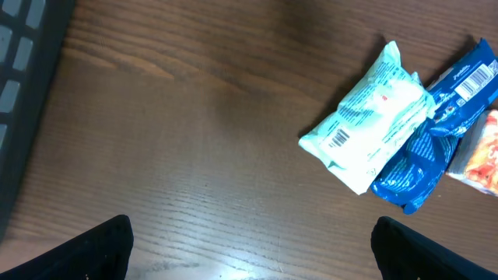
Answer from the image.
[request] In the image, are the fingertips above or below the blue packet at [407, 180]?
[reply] The fingertips appear below the blue packet at [407, 180] in the image.
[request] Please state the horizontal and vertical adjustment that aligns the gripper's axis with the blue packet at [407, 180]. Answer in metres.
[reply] It's 0.152 m to the right and 0.069 m down in the gripper's frame.
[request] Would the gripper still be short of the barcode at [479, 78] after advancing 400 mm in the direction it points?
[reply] No
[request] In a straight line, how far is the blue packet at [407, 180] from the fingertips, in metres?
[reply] Around 0.213 m to the blue packet at [407, 180].
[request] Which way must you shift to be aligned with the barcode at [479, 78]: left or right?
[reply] I'd say right.
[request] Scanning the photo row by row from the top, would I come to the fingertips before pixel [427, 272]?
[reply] Yes.
